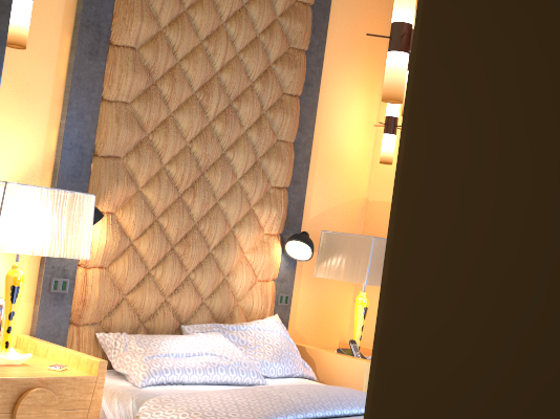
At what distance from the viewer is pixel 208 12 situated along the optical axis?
5.21 meters

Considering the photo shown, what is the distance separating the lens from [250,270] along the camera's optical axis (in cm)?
564

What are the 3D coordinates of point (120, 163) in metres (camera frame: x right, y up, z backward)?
(-0.84, 0.24, -4.87)

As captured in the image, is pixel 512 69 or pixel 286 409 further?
pixel 286 409

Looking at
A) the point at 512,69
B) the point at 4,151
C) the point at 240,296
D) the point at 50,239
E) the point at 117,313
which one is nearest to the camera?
the point at 512,69

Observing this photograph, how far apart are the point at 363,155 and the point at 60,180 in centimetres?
254

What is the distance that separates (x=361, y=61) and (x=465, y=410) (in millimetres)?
6050

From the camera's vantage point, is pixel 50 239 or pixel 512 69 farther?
pixel 50 239

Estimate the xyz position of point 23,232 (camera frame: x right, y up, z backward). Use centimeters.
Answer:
(-109, -10, -390)

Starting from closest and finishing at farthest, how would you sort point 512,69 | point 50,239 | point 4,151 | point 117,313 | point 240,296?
point 512,69
point 50,239
point 4,151
point 117,313
point 240,296

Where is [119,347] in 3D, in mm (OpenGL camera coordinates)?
(-830, -711, -4767)

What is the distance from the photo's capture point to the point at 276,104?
18.8 feet

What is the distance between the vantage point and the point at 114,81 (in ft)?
15.7

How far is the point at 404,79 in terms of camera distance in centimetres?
372

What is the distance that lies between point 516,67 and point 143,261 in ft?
15.3

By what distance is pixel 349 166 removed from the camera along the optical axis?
21.1 feet

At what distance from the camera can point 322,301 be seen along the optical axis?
6.32 metres

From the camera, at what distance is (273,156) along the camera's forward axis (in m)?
5.71

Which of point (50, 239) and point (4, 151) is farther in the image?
point (4, 151)

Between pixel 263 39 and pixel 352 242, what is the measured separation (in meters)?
1.35

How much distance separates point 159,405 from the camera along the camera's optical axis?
4182 mm

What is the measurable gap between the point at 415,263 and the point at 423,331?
4cm

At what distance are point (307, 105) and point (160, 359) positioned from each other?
2081mm
